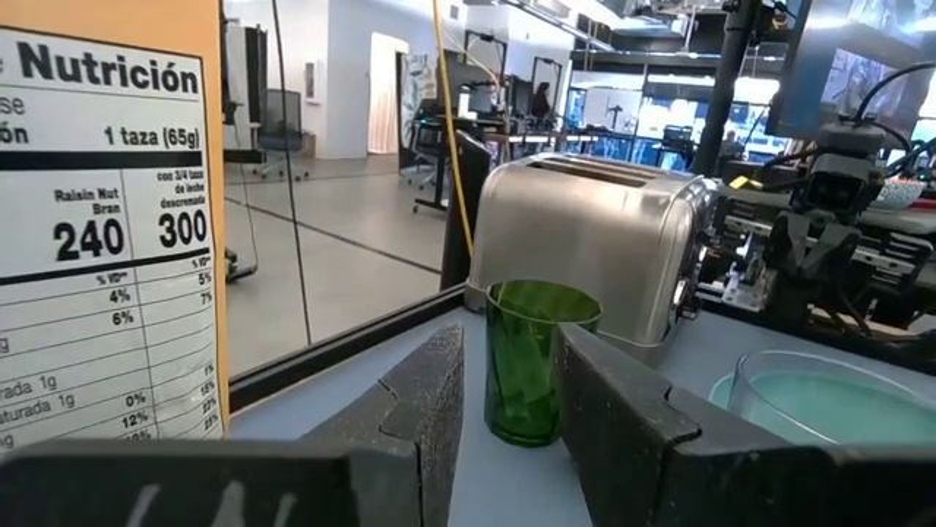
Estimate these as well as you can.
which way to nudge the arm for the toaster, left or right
right

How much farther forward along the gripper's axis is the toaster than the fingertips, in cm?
38.6

